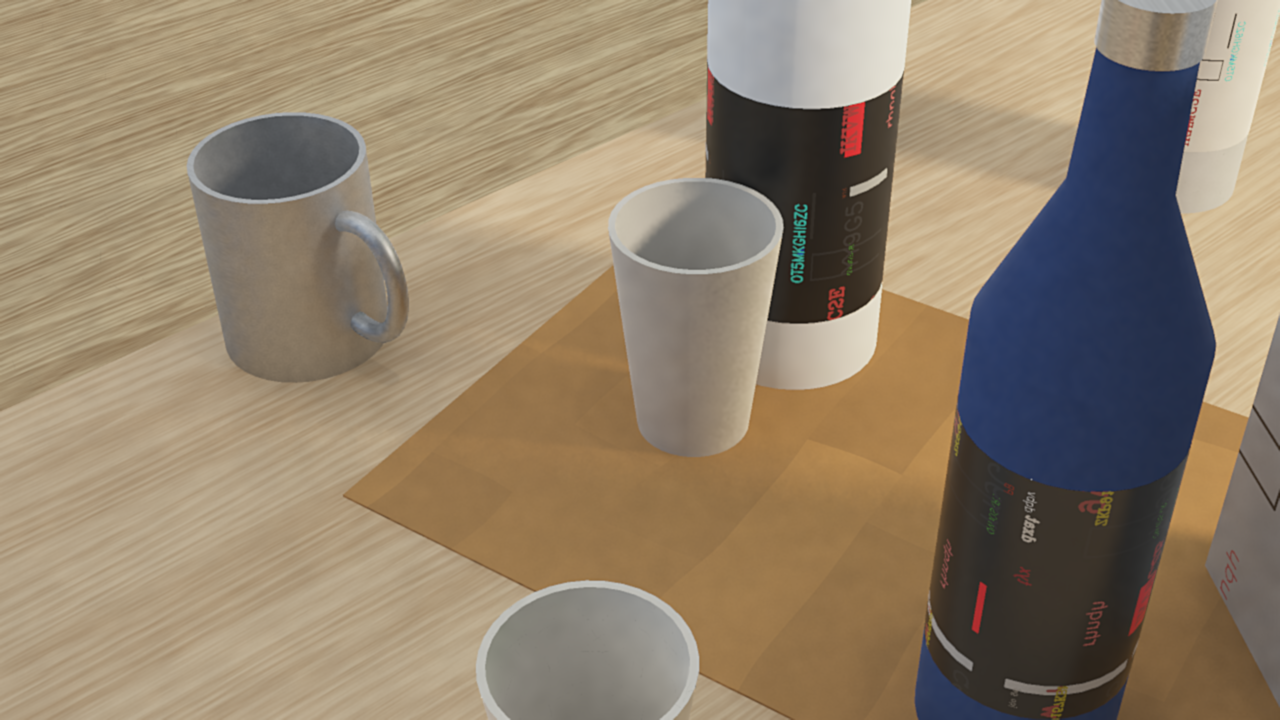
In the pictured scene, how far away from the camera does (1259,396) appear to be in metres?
0.614

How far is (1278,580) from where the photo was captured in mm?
609

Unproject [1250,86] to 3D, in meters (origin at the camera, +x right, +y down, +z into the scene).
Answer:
(0.329, -0.147, 0.853)

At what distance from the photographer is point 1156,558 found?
1.748 feet

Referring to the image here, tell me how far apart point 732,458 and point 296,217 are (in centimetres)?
22.9

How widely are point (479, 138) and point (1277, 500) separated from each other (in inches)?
67.22

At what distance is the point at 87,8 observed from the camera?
2.545 meters

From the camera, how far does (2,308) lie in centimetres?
190.3

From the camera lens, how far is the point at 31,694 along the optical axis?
0.630m

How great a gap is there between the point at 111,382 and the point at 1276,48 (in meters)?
0.764

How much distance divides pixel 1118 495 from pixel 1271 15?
0.440m

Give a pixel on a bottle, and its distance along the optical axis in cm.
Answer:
(1076, 404), 47.5 cm

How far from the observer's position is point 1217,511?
702 millimetres

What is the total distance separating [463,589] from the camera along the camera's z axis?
2.205 ft

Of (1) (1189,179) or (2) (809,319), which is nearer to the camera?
(2) (809,319)

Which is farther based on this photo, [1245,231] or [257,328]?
[1245,231]

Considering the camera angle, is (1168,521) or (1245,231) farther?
(1245,231)

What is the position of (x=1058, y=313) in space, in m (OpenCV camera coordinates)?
(0.125, -0.014, 0.472)
